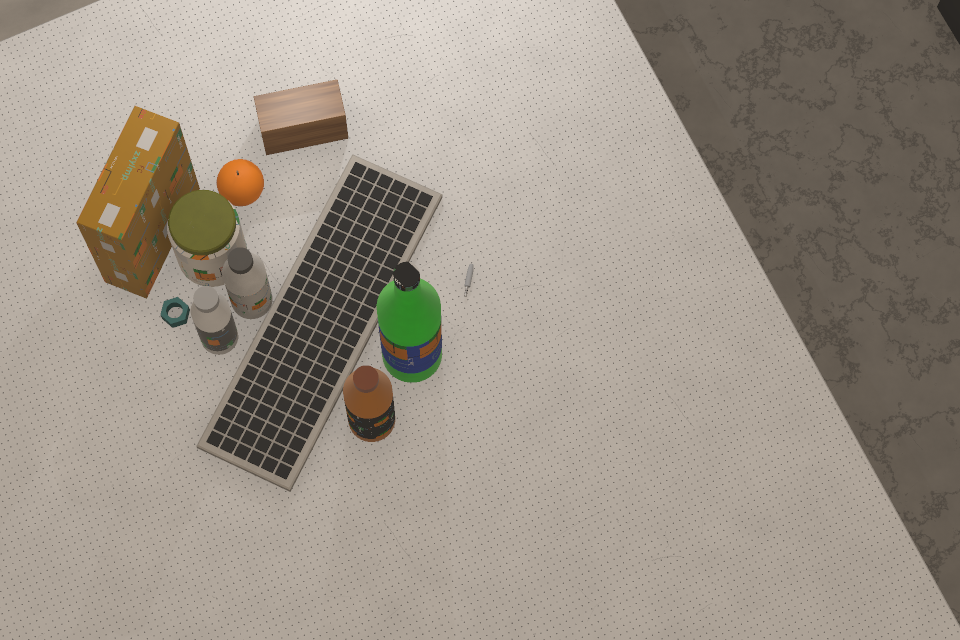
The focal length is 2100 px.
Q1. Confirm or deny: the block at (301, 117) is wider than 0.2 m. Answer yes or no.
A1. No

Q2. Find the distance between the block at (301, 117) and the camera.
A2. 2.68 m

